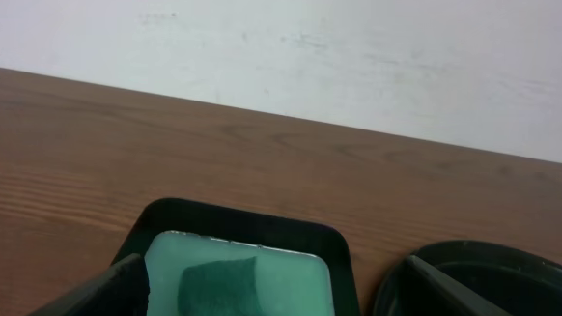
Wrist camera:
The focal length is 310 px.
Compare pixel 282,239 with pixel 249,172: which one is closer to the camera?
Pixel 282,239.
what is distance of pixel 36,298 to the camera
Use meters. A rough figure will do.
~0.23 m.
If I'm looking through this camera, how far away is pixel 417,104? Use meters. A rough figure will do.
~0.62 m.
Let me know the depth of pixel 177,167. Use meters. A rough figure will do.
~0.41 m.
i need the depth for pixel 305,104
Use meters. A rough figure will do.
~0.62 m.
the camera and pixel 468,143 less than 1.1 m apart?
Yes.
